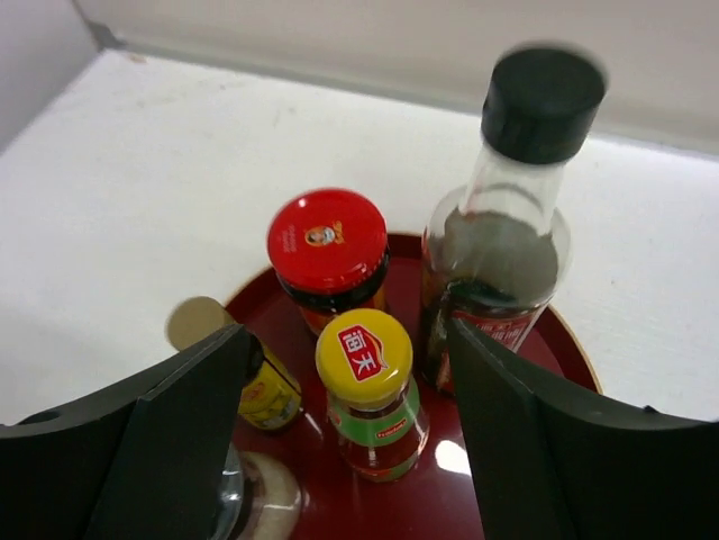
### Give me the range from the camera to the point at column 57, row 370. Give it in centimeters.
36.5 centimeters

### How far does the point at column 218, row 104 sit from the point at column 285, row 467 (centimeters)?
41.1 centimeters

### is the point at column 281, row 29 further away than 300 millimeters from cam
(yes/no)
yes

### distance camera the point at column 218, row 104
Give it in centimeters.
51.5 centimeters

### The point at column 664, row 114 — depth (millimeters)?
434 millimeters

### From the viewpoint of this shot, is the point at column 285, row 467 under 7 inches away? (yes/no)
no

